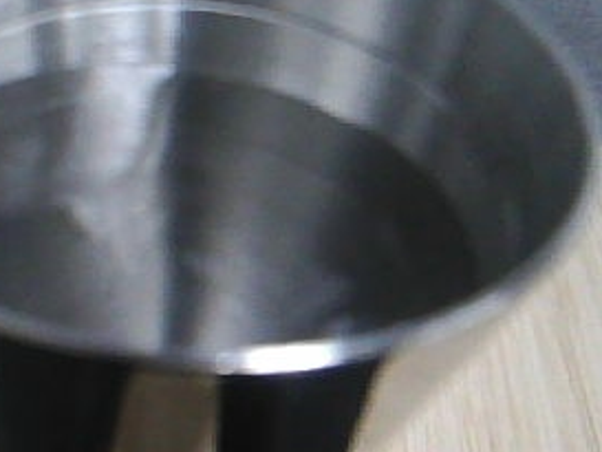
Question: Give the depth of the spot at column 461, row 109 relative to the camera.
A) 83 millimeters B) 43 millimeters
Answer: A

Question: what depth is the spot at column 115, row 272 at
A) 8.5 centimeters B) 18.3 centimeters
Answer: A

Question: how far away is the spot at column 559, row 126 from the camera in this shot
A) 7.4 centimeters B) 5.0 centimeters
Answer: A

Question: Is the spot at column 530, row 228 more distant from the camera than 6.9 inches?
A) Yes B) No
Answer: B

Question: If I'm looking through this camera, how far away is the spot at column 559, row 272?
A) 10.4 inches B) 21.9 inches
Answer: A

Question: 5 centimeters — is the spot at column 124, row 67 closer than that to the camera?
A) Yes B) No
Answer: B

